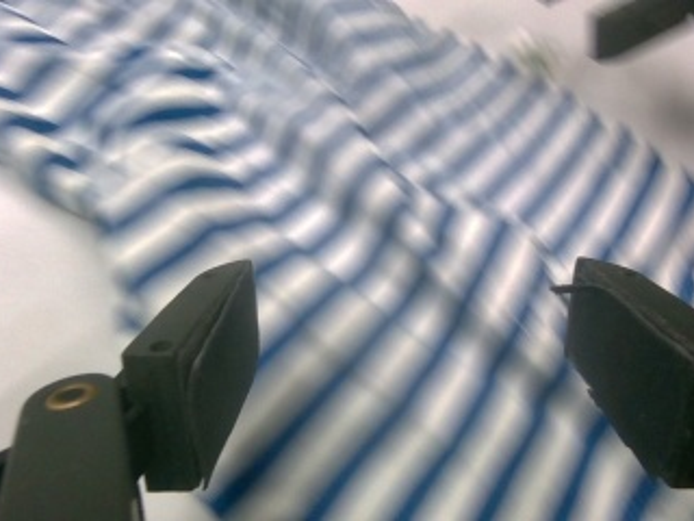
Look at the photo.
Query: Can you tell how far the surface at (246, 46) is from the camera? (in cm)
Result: 21.8 cm.
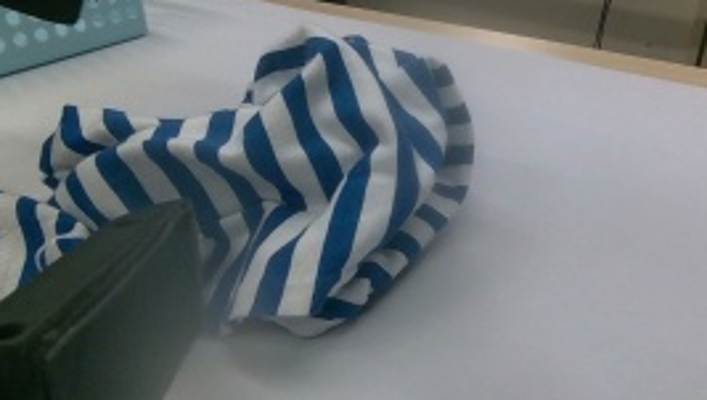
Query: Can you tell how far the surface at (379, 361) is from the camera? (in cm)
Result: 19.1 cm.
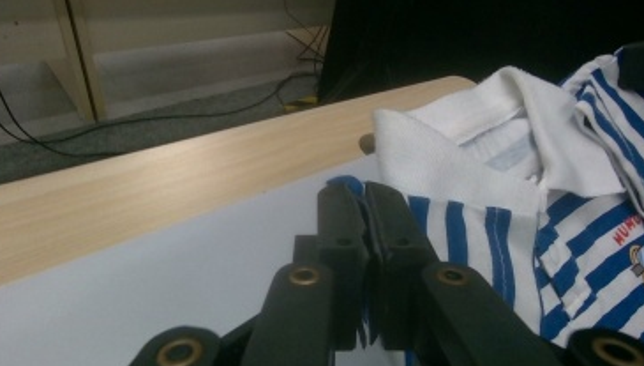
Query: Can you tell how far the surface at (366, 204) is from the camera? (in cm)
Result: 10.5 cm.
